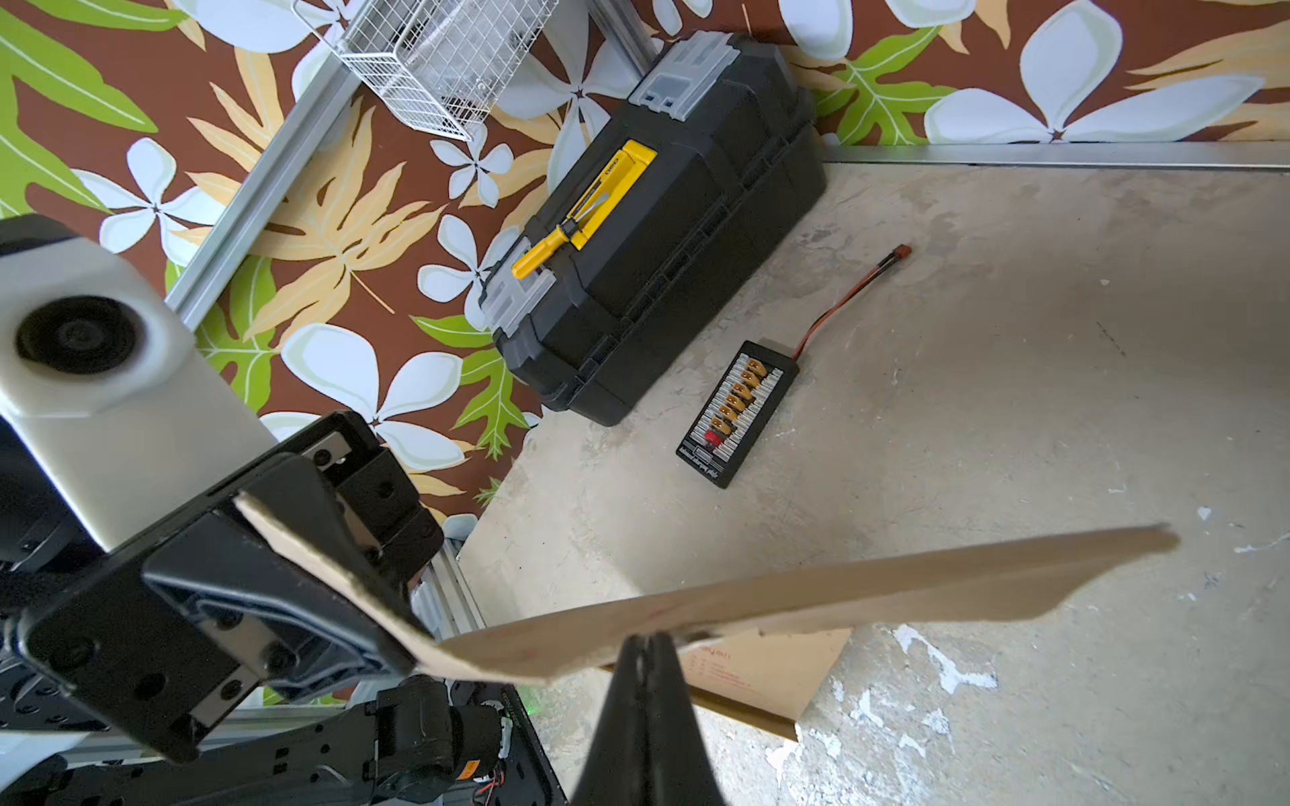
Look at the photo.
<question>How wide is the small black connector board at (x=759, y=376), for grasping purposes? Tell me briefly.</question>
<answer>Just about 6.7 cm.</answer>
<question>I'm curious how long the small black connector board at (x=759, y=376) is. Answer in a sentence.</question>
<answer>It's 14.1 cm long.</answer>
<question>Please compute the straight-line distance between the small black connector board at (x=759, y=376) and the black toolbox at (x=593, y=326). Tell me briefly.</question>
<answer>18.3 cm</answer>
